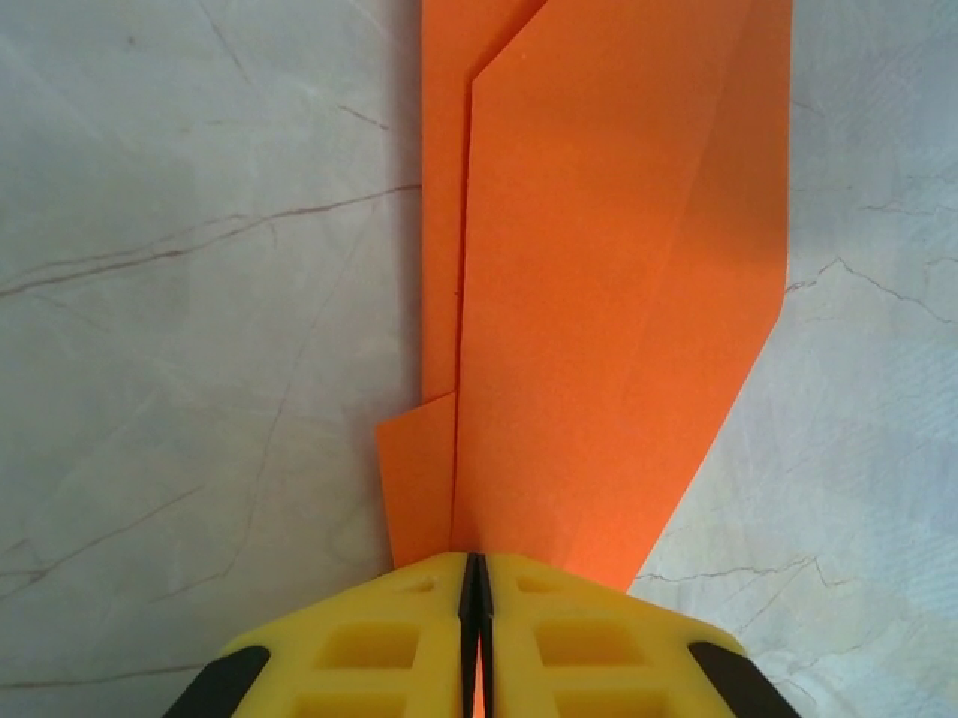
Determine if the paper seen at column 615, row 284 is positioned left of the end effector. nope
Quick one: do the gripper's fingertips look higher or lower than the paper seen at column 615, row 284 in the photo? lower
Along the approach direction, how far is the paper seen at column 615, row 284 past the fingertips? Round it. 1 in
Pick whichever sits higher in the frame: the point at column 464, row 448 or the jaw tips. the point at column 464, row 448
